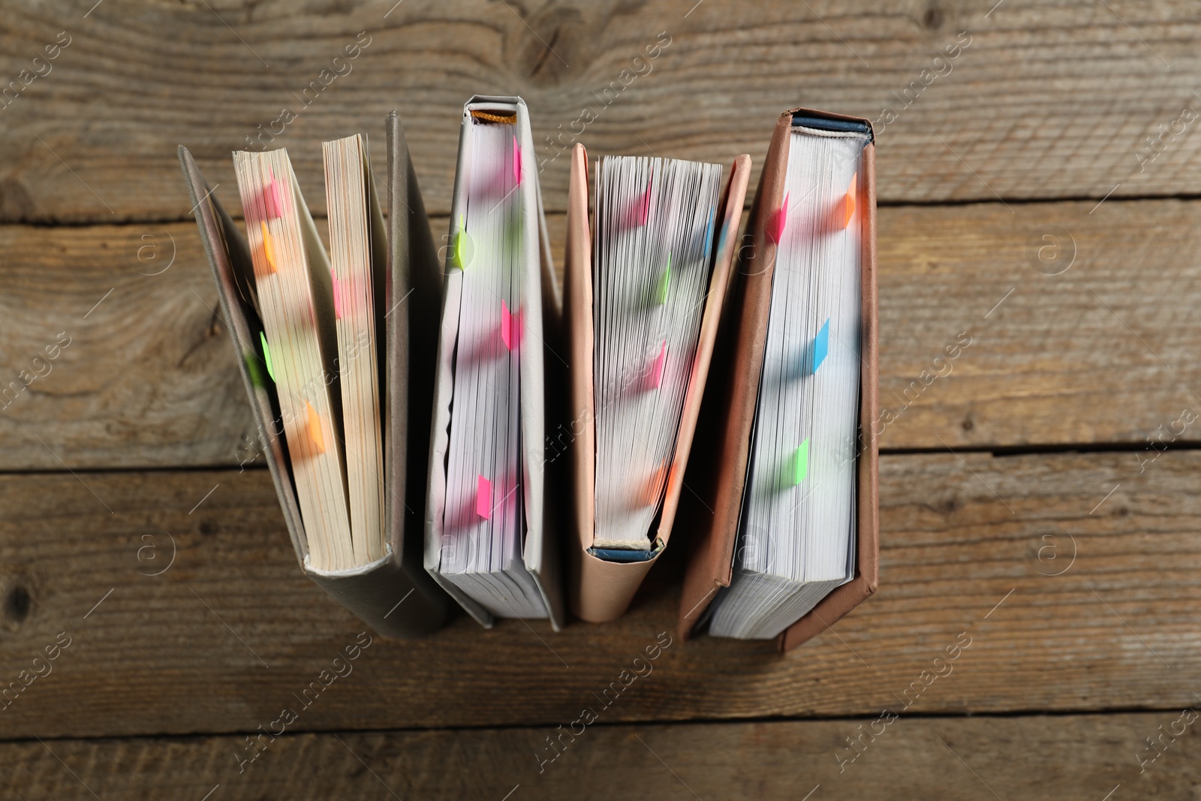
From where this photo was taken, how far away is the brown book at (742, 396)?
(A) 7.1 inches
(B) 20.6 inches
(C) 14.4 inches
(D) 10.1 inches
D
Can you see whether the book at (796, 402) or the spot at pixel (67, 610) is farther from the camera?
(A) the book at (796, 402)
(B) the spot at pixel (67, 610)
B
please estimate depth for the spot at pixel (778, 426)
(A) 10.5 inches
(B) 19.6 inches
A
